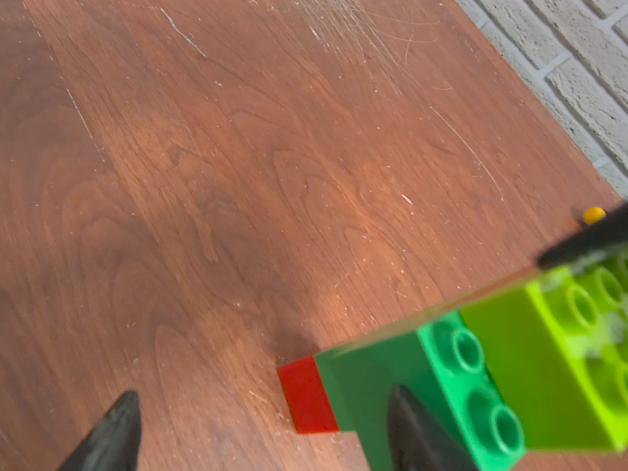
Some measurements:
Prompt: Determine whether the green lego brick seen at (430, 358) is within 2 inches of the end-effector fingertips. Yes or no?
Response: yes

